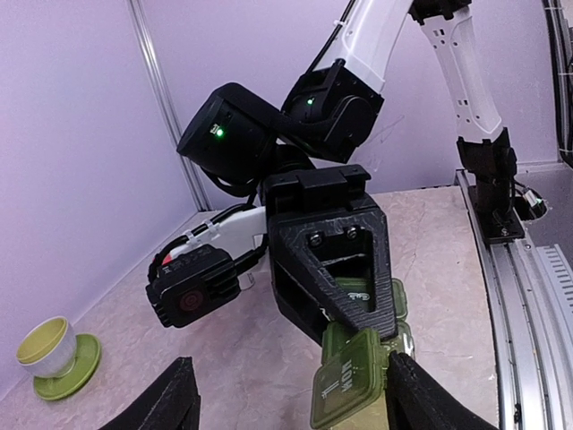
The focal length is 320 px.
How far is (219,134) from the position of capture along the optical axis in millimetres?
229

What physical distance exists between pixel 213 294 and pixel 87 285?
1.924 feet

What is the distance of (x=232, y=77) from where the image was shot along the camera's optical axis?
75.9 centimetres

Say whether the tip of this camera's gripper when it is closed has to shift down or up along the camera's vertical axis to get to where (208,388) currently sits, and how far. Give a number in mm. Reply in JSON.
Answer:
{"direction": "down", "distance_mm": 153}

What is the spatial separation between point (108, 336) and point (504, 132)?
722 mm

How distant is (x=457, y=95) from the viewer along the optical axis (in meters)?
0.376

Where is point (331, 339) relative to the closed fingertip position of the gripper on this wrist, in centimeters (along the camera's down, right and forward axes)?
(0.6, 1.9, 4.1)

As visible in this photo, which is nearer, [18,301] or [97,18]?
[18,301]

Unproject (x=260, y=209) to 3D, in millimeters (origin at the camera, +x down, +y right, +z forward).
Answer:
(-4, -17, 200)

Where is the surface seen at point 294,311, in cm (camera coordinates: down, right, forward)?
(5.6, 0.4, 18.0)

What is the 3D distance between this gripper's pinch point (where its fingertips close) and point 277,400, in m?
0.245

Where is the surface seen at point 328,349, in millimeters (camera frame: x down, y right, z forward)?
(60, 18, 131)

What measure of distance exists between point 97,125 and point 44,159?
0.169 meters

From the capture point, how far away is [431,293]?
36.8cm

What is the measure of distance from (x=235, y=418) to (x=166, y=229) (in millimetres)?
647

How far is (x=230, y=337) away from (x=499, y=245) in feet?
1.337

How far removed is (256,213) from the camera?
7.83 inches

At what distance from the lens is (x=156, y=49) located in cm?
78.8

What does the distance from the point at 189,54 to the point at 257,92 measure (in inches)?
9.28

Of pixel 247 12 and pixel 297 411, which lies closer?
pixel 297 411

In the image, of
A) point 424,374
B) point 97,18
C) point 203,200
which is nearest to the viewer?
point 424,374

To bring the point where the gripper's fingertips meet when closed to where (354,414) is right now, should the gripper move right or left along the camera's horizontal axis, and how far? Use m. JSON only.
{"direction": "right", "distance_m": 0.024}

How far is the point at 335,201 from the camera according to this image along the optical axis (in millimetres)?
180

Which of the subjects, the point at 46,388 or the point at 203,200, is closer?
the point at 46,388

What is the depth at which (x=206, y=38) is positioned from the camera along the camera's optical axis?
28.55 inches

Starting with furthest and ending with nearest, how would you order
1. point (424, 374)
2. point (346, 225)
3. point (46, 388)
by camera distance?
point (46, 388)
point (346, 225)
point (424, 374)

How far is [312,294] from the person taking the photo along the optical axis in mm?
151
